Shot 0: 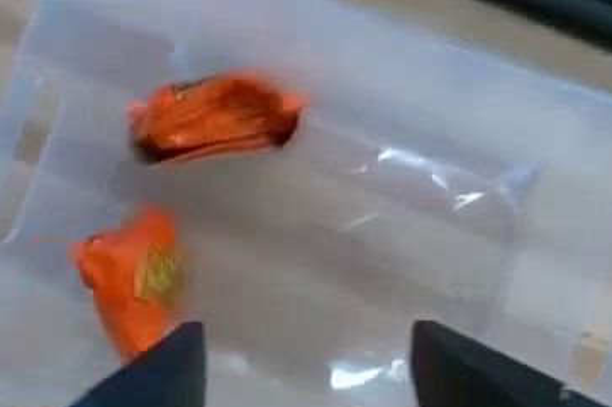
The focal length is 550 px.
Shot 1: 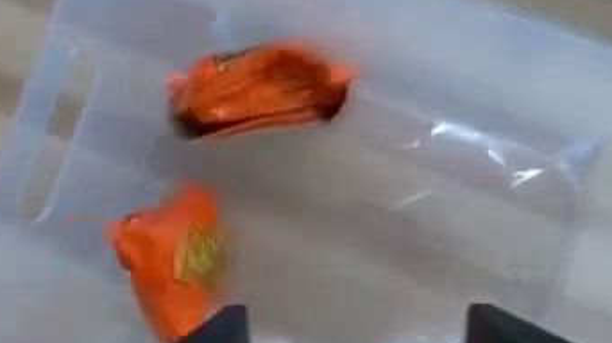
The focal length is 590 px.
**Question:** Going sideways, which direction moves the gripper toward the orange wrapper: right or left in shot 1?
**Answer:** left

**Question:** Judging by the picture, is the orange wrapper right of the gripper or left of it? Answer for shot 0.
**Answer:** left

